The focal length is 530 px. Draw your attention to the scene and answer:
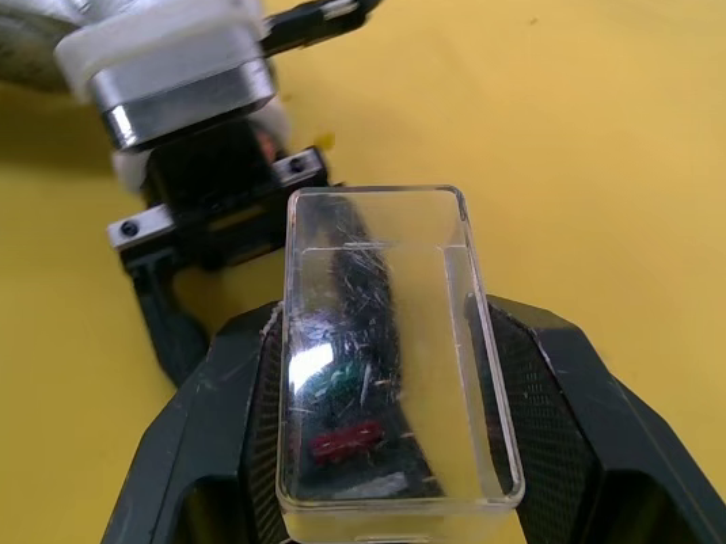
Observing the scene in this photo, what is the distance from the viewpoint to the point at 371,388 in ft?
0.28

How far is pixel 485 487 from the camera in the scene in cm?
7.5

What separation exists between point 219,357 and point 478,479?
4.1 centimetres

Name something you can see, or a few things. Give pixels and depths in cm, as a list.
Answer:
- cover (391, 357): 9.1 cm

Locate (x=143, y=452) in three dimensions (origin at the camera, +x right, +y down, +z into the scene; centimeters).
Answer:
(-2.6, 2.1, 6.2)

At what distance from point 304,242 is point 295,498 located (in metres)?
0.05

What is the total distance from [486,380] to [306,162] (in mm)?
108

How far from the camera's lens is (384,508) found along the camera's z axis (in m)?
0.07

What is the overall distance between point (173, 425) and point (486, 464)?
0.04m

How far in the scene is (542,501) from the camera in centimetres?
7.2

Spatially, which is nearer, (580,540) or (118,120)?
(580,540)

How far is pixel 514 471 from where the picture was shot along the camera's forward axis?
7.5cm

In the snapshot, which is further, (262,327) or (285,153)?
(285,153)

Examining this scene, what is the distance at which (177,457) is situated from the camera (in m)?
0.06

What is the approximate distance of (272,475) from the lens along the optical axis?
72mm

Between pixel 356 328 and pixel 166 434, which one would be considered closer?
pixel 166 434

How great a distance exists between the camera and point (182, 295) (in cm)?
19.6

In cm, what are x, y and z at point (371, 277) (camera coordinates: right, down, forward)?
(0.2, 0.1, 10.5)
